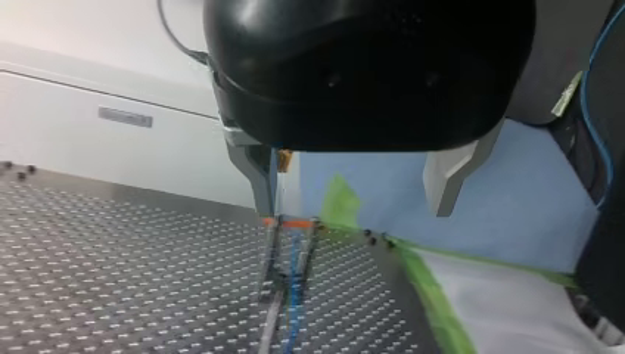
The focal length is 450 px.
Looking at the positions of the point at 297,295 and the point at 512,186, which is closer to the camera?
the point at 297,295

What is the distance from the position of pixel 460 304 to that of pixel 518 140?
0.686 metres

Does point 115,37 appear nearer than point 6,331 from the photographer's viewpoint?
No

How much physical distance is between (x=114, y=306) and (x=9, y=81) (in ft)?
2.819

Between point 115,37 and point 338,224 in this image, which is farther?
point 115,37

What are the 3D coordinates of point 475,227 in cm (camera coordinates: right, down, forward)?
(32.3, 7.5, 92.0)

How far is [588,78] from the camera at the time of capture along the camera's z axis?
1.070 metres

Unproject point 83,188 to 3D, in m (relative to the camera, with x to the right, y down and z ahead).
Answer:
(-0.321, -0.004, 0.616)

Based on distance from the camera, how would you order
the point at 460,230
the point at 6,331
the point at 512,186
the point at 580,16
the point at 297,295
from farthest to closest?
the point at 580,16 > the point at 512,186 > the point at 460,230 > the point at 6,331 > the point at 297,295

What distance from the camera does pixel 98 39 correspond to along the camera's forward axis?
48.42 inches

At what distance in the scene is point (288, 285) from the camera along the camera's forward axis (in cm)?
29.0

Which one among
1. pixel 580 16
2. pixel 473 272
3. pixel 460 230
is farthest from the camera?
pixel 580 16

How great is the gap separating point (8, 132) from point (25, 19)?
1.146 ft

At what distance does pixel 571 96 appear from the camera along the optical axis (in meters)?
1.105

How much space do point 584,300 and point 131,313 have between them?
0.714 metres

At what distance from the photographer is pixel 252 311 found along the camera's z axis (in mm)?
453

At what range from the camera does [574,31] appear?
108.4 centimetres

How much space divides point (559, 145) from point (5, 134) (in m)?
1.334

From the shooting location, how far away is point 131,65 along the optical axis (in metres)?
1.270

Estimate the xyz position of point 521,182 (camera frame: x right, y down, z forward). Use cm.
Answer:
(46.1, -2.0, 102.0)

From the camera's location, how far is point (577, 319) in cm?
68.0

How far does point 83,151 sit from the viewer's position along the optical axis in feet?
3.533

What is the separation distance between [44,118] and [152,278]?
0.784 meters
